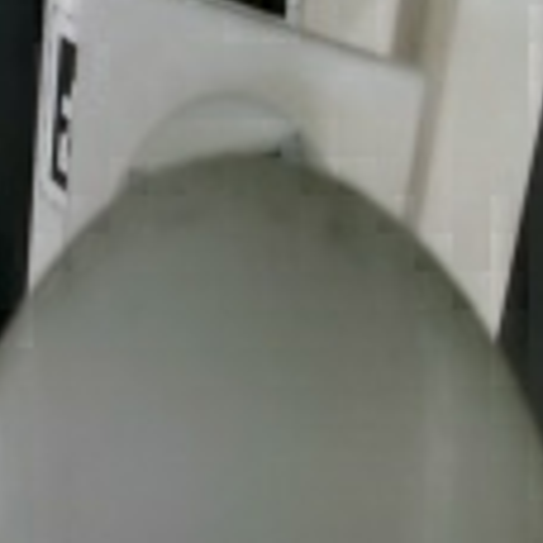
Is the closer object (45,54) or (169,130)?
(169,130)

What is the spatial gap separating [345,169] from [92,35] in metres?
0.043

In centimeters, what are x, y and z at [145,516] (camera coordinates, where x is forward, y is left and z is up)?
(6.8, 1.2, -1.3)

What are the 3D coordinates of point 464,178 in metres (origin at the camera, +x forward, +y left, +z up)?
(0.164, -0.040, 0.011)

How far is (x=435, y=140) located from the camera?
0.533 ft

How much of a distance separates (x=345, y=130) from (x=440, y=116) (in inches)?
1.68

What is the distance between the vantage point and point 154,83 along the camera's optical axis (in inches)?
4.81

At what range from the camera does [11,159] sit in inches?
7.33

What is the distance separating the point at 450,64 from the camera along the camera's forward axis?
0.523ft

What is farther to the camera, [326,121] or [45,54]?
[45,54]

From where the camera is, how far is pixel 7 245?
0.624 ft

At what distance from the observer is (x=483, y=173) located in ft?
0.540

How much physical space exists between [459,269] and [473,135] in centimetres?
1.7

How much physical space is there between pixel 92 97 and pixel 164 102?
0.012 meters

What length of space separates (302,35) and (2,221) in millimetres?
100

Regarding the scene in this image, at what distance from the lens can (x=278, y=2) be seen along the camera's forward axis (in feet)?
0.533

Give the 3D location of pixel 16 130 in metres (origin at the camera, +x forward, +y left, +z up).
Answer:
(0.185, 0.064, 0.020)

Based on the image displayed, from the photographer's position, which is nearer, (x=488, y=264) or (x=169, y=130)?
(x=169, y=130)

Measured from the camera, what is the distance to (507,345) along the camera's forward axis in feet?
0.674

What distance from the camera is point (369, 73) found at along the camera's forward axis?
12.5 centimetres
